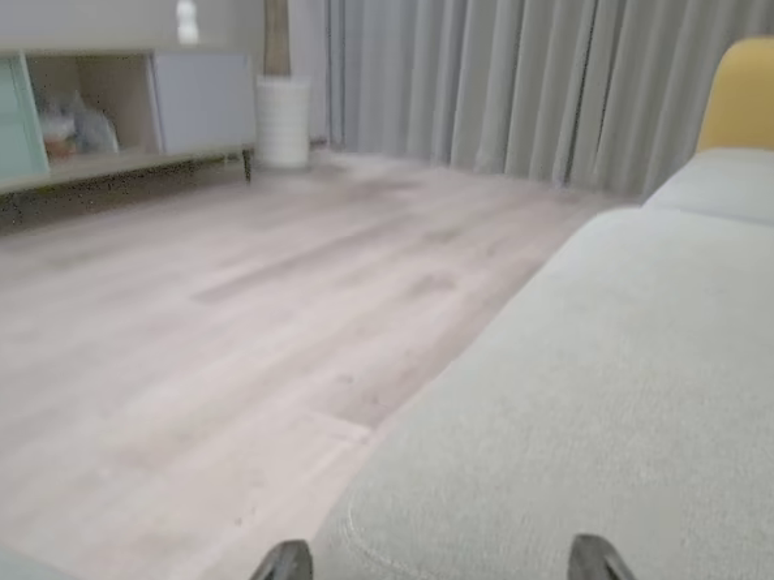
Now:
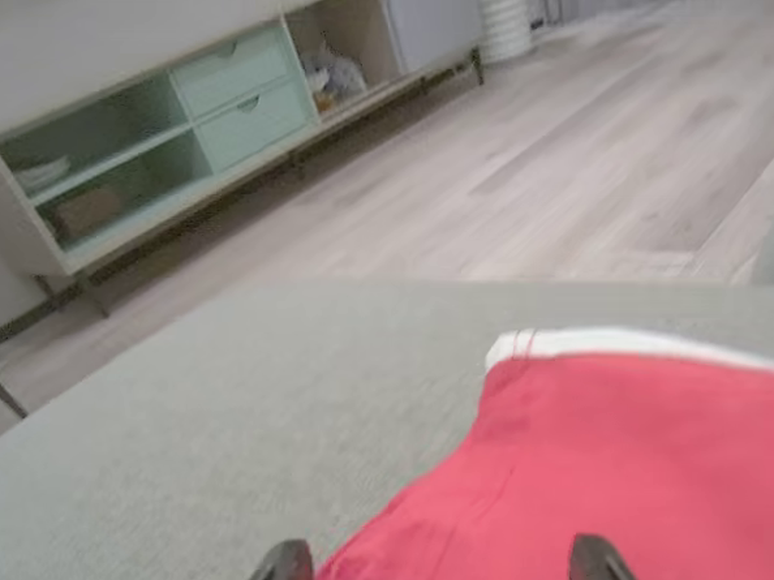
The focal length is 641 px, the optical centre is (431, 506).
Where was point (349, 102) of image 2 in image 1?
[94, 160]
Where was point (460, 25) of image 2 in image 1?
[231, 124]
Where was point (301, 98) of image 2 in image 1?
[30, 142]
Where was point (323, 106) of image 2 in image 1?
[59, 155]
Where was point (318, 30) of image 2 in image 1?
[75, 77]
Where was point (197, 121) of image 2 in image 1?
out of view
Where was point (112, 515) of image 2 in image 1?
out of view
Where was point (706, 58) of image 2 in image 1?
[446, 231]
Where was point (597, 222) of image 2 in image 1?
[298, 370]
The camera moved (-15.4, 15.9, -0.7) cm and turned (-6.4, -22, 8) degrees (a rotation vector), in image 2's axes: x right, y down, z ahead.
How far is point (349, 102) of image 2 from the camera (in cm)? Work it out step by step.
In image 1: (94, 160)
Lens distortion: small
Without the rotation = (94, 160) rotated by (6.4, 22, -8) degrees = (311, 145)
Disparity in y = 145 - 102 = 43 px
Pixels from centre = 145 - 506 = -361 px
Depth = (focal length * move down - pixels from centre * move ahead) / disparity = (641 * 15.9 - (-361) * (-0.7)) / 43 = (10191.9 - 252.7) / 43 = 9939.2 / 43 = 231.1 cm
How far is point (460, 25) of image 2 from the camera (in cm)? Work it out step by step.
In image 1: (231, 124)
Lens distortion: too large to triangulate
Depth: about 244.8 cm
